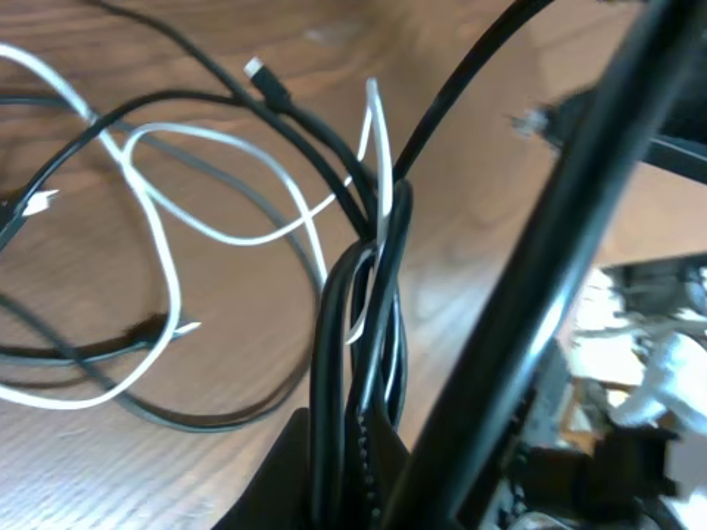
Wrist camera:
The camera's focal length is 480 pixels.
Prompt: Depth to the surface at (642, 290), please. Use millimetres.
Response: 3126mm

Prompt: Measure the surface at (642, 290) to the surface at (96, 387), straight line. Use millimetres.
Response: 3515mm

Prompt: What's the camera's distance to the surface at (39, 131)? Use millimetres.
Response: 233mm

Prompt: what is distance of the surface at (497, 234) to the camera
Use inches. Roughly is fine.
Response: 23in

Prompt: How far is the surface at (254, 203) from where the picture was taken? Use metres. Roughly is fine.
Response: 0.33m

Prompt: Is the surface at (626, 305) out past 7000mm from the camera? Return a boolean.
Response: false

